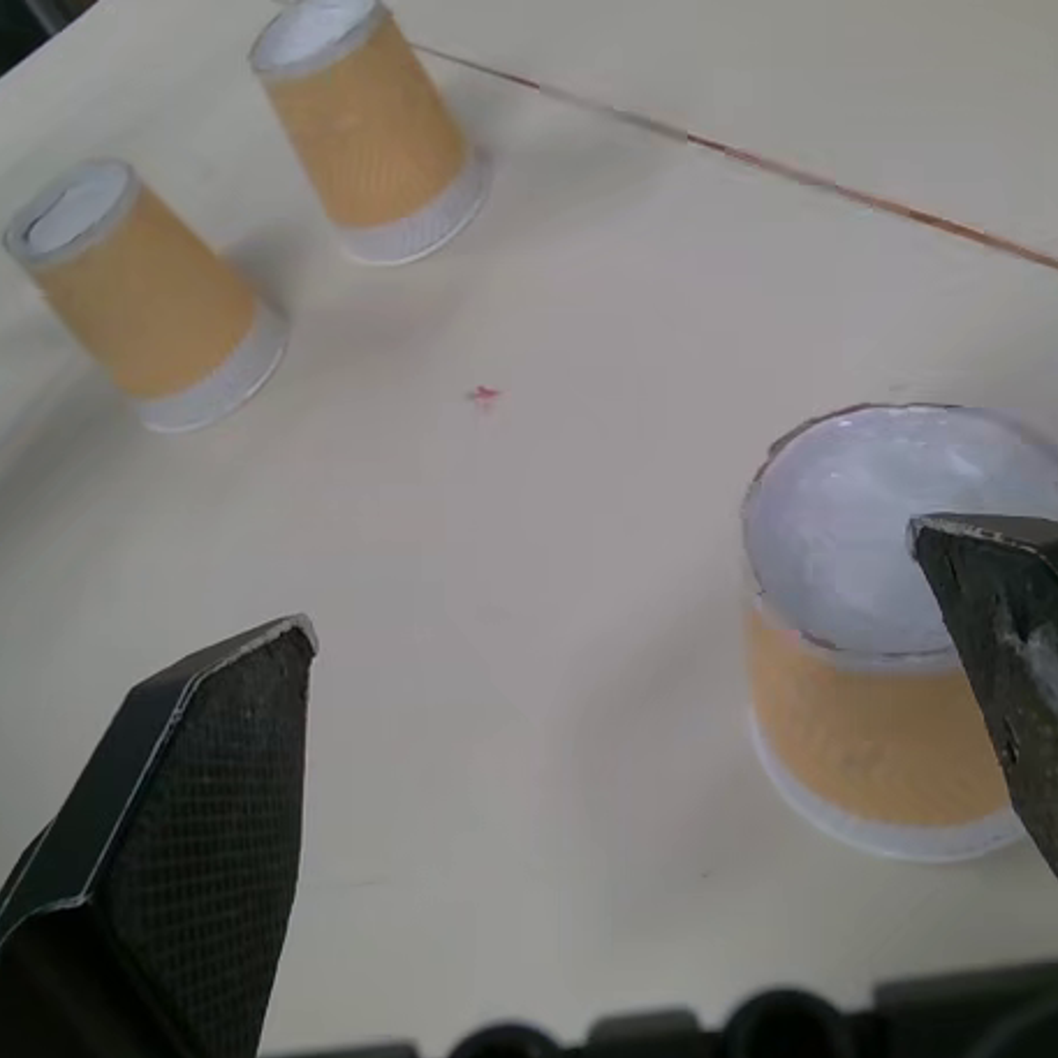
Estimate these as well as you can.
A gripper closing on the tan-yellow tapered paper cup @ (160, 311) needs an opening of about 5.8 centimeters.
